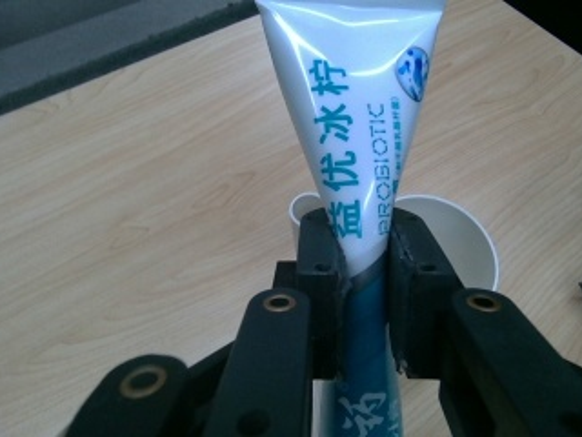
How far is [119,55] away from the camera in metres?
1.336

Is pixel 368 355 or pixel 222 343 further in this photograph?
pixel 222 343

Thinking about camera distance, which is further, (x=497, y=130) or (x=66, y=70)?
(x=66, y=70)

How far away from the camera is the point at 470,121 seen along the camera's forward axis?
371mm

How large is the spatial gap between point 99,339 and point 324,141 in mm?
270

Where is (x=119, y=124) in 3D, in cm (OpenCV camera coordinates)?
(-16.1, -8.8, 38.3)

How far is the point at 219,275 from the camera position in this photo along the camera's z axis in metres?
0.308

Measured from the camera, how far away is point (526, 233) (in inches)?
12.37

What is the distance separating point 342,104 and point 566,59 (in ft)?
1.518

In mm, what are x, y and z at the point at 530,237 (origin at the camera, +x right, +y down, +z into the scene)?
(198, 16, 312)

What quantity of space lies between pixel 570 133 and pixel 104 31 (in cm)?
148.6

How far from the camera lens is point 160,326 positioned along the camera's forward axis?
29.1cm

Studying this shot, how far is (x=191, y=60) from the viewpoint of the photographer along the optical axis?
1.386 ft

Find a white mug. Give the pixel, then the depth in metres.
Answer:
[455, 239], 0.228 metres

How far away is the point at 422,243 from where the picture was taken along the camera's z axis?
0.085m

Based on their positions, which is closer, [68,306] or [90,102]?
[68,306]

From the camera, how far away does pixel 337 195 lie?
0.283 feet

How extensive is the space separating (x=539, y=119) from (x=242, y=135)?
11.36 inches
